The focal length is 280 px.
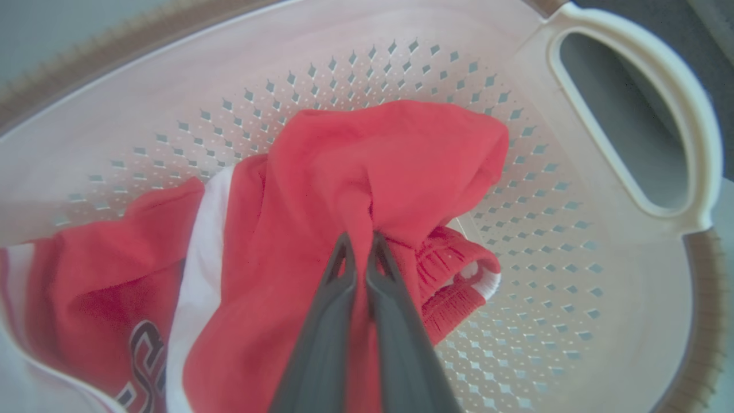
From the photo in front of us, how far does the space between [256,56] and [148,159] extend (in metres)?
0.099

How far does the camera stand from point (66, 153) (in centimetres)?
13.8

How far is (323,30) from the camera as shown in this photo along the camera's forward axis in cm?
15.8

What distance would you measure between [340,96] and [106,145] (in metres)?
0.147

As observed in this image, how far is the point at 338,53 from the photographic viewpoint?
6.86 inches

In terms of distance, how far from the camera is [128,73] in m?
0.126

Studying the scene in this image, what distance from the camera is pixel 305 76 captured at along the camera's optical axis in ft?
0.608

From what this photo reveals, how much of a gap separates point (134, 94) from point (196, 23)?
0.049 meters

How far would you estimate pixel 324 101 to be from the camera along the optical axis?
209mm

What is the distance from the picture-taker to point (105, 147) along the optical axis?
0.499 feet

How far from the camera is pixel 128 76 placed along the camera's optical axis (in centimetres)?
12.8

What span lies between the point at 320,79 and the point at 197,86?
0.250ft

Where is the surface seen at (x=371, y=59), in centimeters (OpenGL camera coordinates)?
(0.2, 10.0, -17.8)

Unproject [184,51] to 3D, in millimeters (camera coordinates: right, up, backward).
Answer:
(-90, 81, -133)

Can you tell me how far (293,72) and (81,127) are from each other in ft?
0.385

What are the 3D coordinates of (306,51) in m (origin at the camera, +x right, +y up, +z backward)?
(-0.037, 0.100, -0.167)

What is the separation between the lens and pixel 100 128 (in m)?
0.141

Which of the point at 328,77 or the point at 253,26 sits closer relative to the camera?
the point at 253,26

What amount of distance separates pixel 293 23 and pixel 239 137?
0.293ft

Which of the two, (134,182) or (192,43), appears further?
(134,182)

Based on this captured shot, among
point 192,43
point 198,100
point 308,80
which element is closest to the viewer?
point 192,43

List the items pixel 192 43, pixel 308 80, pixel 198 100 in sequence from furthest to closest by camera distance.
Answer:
1. pixel 308 80
2. pixel 198 100
3. pixel 192 43
